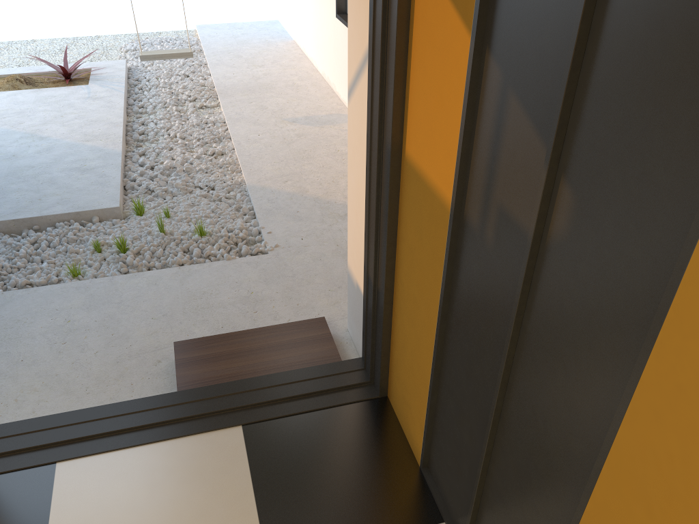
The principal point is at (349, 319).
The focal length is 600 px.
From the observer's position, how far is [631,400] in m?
0.95

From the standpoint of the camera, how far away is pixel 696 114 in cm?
76

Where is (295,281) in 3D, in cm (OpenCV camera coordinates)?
(-30, -20, 328)

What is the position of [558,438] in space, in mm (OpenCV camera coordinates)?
(425, 243, 1227)

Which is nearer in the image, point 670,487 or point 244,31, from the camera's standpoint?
point 670,487

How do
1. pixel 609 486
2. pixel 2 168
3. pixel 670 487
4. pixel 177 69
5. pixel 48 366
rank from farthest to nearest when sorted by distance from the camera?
pixel 177 69
pixel 2 168
pixel 48 366
pixel 609 486
pixel 670 487

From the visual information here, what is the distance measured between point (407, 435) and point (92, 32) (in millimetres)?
10627

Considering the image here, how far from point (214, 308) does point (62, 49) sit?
5.70 m

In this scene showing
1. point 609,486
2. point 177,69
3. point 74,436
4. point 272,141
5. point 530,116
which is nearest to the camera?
point 609,486

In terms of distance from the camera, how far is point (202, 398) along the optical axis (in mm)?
2377

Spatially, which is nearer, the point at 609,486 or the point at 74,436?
the point at 609,486

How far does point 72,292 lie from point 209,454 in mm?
1526

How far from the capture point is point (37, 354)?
2.81 meters

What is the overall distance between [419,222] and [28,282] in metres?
2.47

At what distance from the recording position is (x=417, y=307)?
6.18 ft

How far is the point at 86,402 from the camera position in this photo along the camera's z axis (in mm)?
2571

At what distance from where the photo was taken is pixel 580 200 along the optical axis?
1.02m

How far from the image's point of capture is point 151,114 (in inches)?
213

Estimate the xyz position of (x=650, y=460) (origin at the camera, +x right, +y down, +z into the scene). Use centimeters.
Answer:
(46, 22, 93)

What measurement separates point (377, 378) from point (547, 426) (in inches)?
45.8

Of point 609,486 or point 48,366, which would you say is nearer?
point 609,486

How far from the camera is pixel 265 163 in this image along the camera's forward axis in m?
4.47

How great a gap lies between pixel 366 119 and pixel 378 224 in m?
0.38
